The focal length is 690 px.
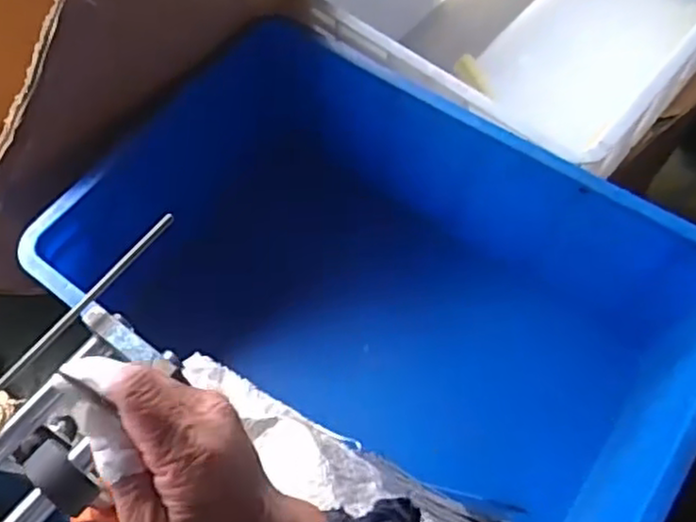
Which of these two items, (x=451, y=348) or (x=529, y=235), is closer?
(x=529, y=235)

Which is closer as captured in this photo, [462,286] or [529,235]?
[529,235]

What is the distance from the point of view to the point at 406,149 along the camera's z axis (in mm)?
802

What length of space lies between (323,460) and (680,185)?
1.096 metres

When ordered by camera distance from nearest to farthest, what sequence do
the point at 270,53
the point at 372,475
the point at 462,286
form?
the point at 372,475
the point at 270,53
the point at 462,286

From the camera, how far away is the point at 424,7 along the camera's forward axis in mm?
1085

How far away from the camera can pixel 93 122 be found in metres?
0.715

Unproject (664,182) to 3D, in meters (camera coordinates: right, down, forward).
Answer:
(0.603, -0.155, 1.363)

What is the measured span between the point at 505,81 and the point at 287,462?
2.420ft

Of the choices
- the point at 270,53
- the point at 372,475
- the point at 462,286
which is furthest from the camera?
the point at 462,286

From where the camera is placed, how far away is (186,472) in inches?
10.49

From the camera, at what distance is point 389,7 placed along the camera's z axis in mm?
983

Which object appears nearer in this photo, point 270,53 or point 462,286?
point 270,53

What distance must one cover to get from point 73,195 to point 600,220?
548mm

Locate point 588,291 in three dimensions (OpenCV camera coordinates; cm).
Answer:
(27.5, 3.3, 82.0)

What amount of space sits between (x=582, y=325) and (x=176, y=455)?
68.0 cm

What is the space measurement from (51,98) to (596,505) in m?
0.699

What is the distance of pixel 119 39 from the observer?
0.682m

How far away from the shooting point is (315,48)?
76.8 centimetres

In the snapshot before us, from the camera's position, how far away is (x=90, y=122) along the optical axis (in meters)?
0.714

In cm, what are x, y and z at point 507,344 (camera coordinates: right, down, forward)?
(20.5, 10.5, 92.0)

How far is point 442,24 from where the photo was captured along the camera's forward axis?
3.798 ft

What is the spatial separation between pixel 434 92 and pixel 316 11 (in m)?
0.196
